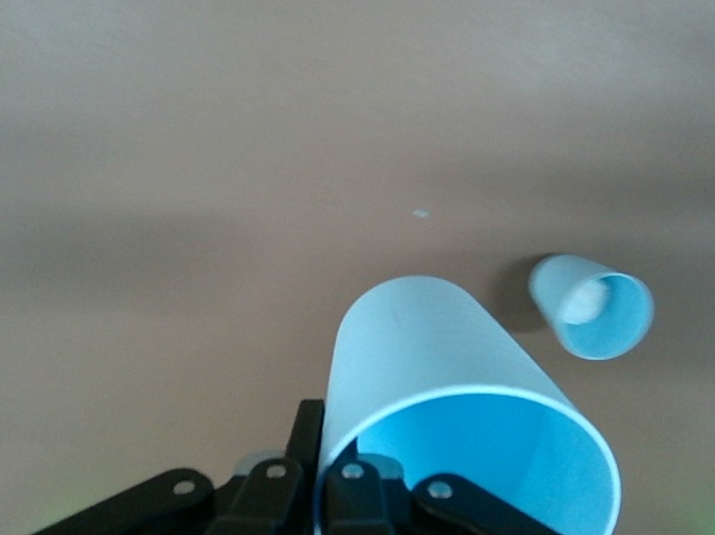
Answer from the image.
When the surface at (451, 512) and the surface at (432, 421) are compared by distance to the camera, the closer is the surface at (451, 512).
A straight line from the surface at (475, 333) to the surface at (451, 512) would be 5.6 cm long.
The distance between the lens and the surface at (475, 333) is 15.0 cm.
